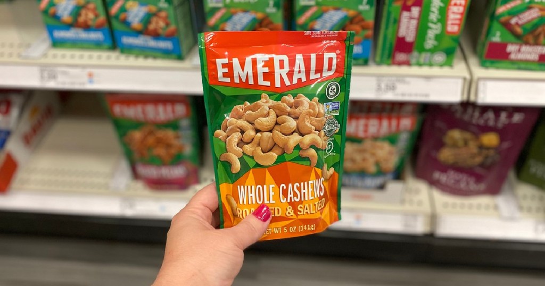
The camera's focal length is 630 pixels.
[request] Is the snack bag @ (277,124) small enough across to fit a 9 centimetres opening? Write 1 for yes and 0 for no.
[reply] 0
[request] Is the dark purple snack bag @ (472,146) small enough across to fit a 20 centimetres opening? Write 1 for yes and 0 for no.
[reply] 1
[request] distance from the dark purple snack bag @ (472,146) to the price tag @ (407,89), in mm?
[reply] Approx. 188 millimetres
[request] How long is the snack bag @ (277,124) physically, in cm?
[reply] Approx. 23.1 centimetres
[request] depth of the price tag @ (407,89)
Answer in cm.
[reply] Approx. 81.5 centimetres
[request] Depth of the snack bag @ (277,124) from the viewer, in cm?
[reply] Approx. 70.2 centimetres
